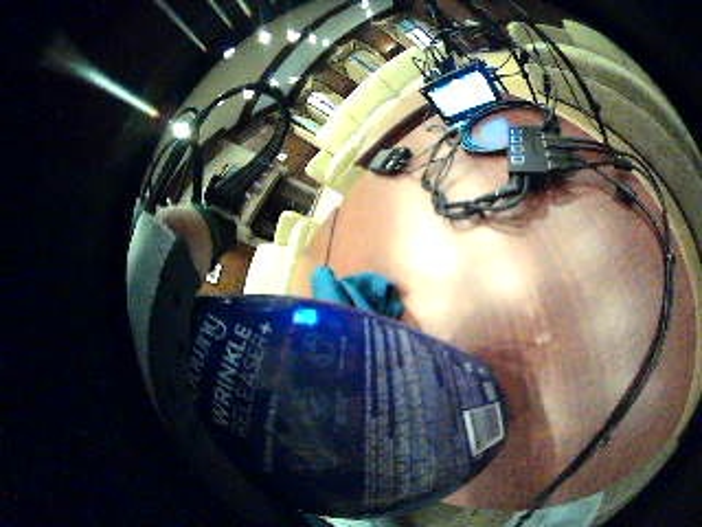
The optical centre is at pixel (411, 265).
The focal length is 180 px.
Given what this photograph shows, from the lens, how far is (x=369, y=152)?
733mm

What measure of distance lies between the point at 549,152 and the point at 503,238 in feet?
0.36

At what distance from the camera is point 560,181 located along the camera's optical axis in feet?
0.43

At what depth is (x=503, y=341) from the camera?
0.14 meters

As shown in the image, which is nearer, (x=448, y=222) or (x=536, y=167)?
(x=536, y=167)

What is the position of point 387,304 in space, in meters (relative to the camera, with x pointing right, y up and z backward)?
(-0.034, -0.053, -0.243)

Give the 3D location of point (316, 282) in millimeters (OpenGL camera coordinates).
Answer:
(-139, -24, -239)

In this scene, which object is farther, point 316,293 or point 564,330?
point 316,293

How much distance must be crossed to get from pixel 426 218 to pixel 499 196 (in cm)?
12.3

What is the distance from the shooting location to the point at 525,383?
0.11 m

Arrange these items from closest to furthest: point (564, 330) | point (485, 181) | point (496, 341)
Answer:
point (564, 330), point (496, 341), point (485, 181)

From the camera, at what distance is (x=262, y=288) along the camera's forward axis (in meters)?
1.40

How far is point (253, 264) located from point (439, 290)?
2.16 metres

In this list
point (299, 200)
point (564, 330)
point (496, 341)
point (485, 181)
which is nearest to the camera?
point (564, 330)

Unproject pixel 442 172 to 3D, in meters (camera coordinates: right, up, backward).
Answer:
(0.050, 0.154, -0.269)

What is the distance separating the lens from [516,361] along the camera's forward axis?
0.13 meters

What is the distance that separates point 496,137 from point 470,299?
0.25 metres

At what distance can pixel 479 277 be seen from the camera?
0.582 feet

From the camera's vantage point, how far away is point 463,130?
258mm

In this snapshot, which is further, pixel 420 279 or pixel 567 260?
pixel 420 279

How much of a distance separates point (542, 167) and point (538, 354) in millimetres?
168

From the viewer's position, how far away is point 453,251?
0.689 ft

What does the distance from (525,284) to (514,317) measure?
31 mm
